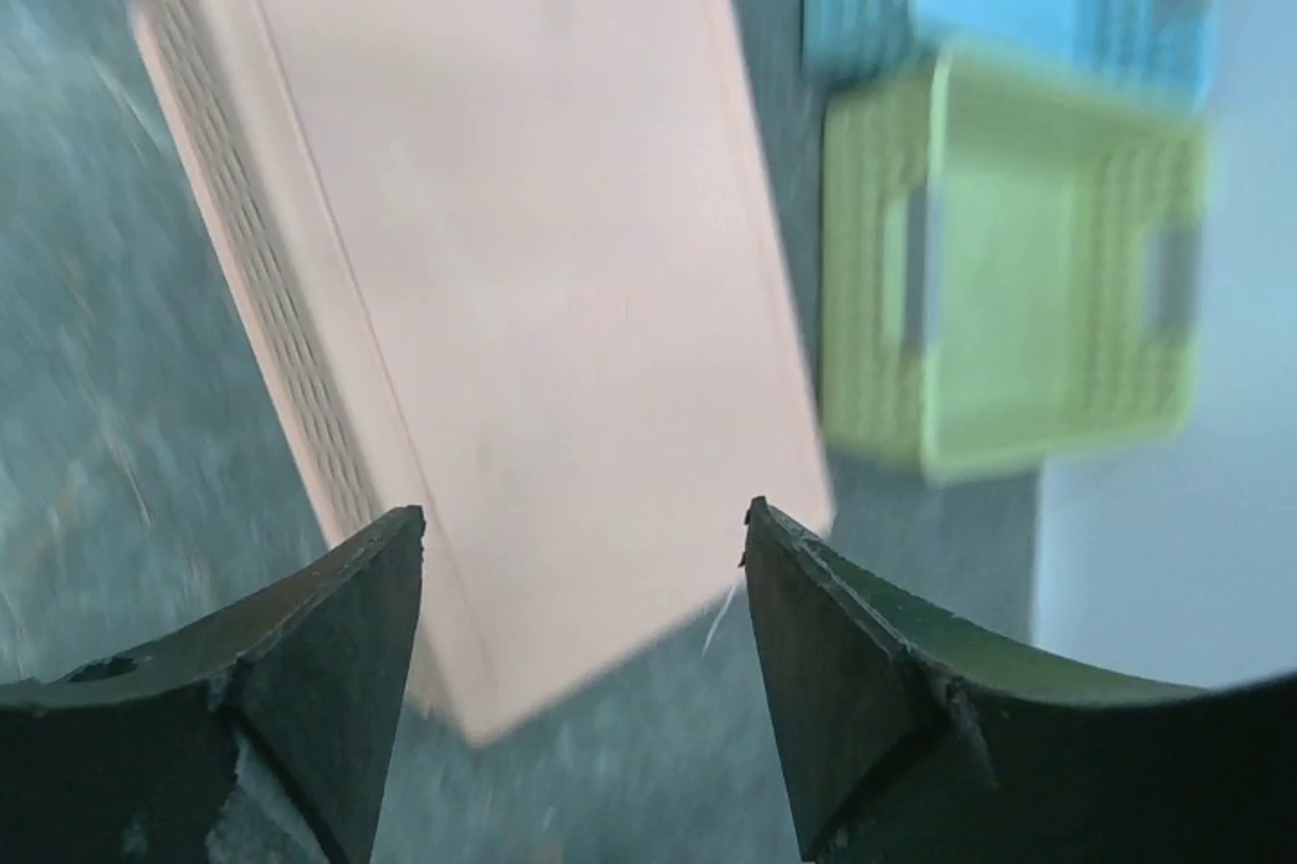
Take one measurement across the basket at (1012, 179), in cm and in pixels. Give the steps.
Actual size ≈ 21.4 cm
Edge pixels: (1009, 470), (1015, 65)
Size in the image = √((1015 − 1009)² + (470 − 65)²) = 405 px
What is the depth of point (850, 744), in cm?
8.9
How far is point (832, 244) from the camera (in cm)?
43.9
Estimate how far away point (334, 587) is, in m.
0.10
